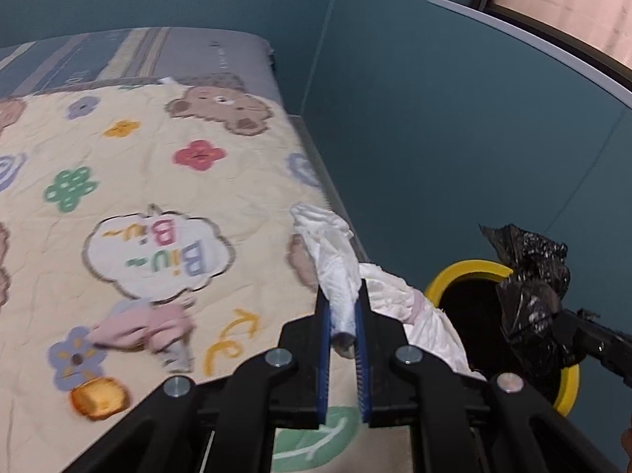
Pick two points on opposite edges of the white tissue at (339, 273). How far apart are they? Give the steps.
Physical size ≈ 1.6 cm
Edges: (318, 281), (359, 267)
Size in the image = √((359 − 318)² + (281 − 267)²) = 43 px
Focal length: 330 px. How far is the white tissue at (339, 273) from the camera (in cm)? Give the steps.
Depth = focal length × physical size ÷ size in the image = 330 × 1.6 ÷ 43 = 12.3 cm
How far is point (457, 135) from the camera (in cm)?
73.8
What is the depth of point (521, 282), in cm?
20.0
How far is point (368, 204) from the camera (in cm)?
114.6
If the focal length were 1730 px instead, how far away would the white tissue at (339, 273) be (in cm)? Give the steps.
Depth = focal length × physical size ÷ size in the image = 1730 × 1.6 ÷ 43 = 64.4 cm
